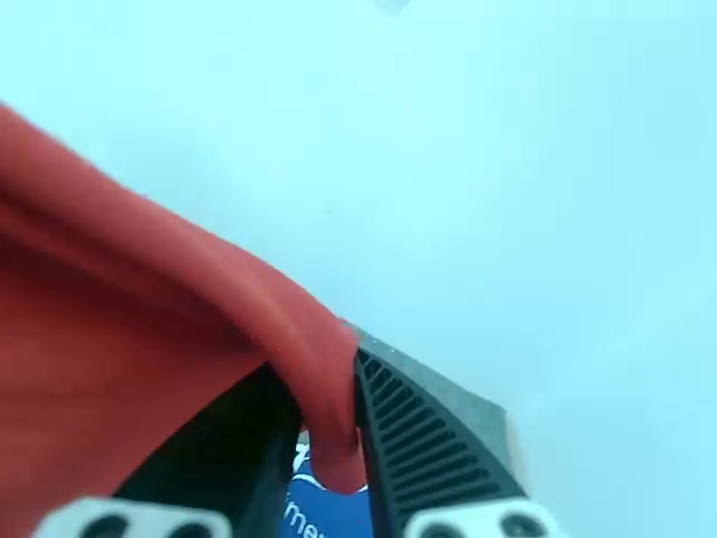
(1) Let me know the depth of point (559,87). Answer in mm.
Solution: The camera is 497 millimetres from point (559,87).
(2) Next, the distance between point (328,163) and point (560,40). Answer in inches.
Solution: ~10.1 inches
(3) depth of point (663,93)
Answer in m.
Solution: Point (663,93) sits about 0.495 metres away.
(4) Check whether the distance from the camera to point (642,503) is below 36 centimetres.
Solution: No.
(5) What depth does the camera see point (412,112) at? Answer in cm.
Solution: 51.8 centimetres from the camera.
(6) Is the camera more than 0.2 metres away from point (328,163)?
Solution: Yes.
